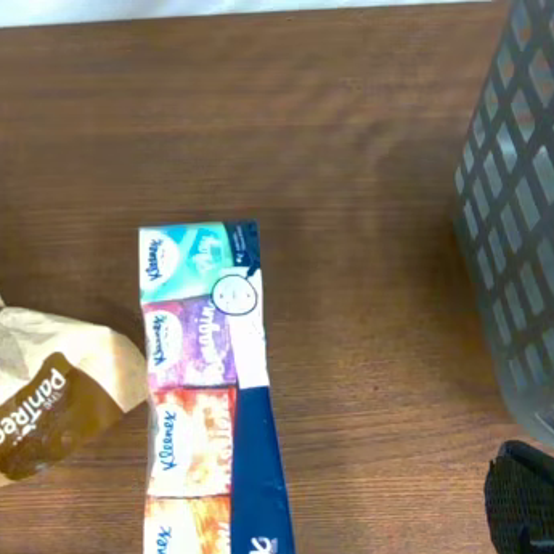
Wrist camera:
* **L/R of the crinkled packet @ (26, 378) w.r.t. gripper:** left
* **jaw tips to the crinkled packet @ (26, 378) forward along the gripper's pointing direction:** 17.4 cm
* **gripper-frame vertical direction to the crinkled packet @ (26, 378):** down
